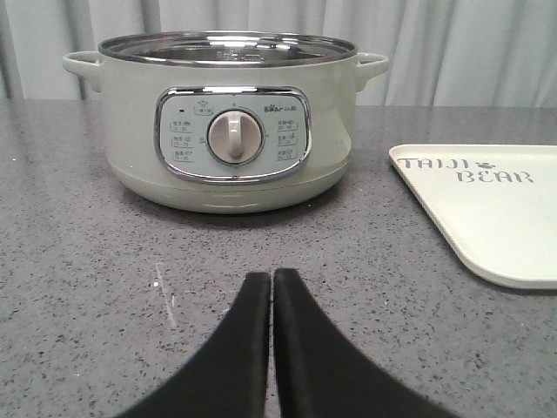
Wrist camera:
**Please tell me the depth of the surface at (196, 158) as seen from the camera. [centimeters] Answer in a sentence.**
From the viewpoint of this photo, the surface at (196, 158) is 32.6 centimeters away.

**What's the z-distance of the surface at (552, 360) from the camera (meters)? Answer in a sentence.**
In camera coordinates, the surface at (552, 360) has a depth of 0.241 meters.

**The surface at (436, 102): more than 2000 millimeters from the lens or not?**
no

